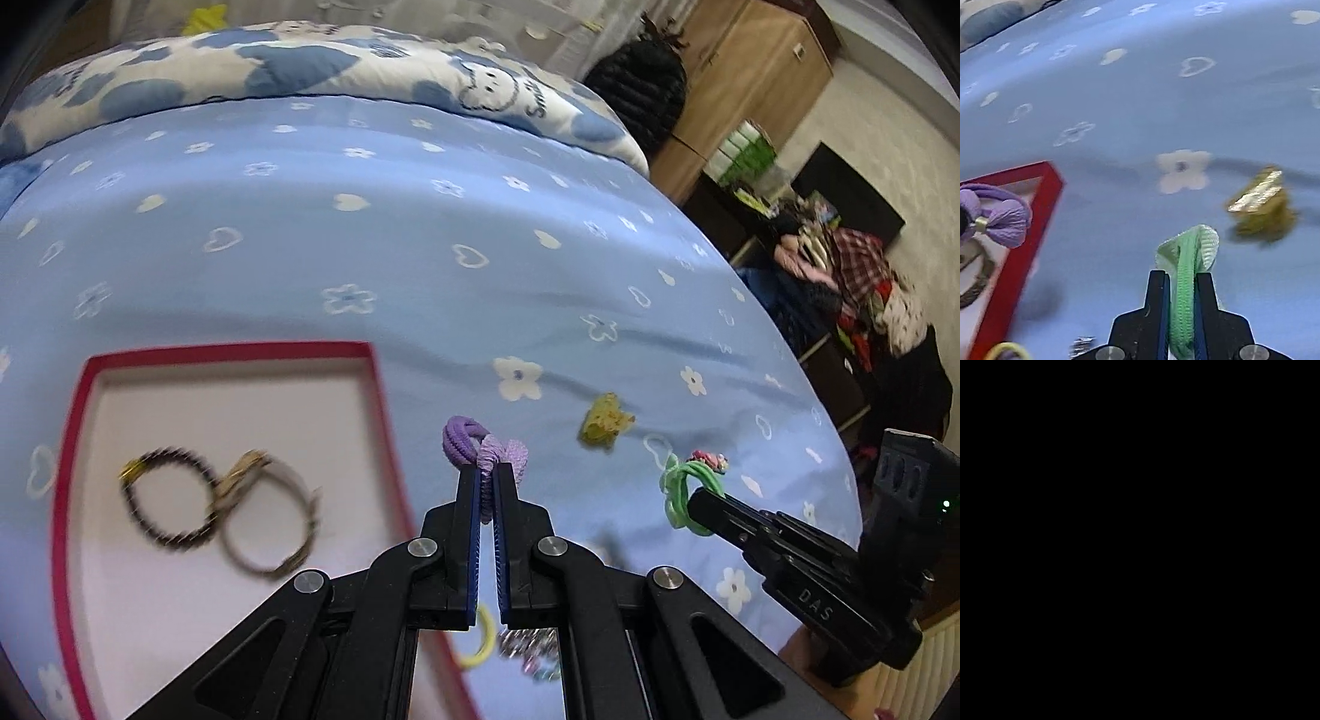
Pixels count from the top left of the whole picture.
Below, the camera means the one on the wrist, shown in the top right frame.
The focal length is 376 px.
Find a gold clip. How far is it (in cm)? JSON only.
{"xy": [1260, 213], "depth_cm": 20.4}
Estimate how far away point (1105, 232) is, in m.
0.260
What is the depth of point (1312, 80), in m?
0.290
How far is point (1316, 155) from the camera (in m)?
0.237
